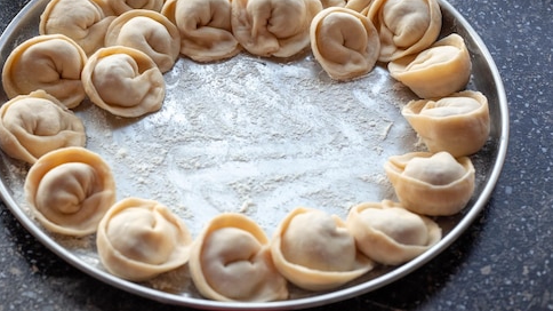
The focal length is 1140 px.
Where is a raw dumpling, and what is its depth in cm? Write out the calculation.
Pixel: (317, 250)
Edge pixels: (275, 231), (365, 272)
Size in the image = sqrt((365 - 275)^2 + (272 - 231)^2) = 99 px
Physical size: about 5.2 cm
Distance from the camera = focal length * physical size / size in the image = 1140 * 5.2 / 99 = 59.9 cm
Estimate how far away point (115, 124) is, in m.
0.696
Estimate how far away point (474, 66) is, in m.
0.717
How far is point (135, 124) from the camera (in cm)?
69.6
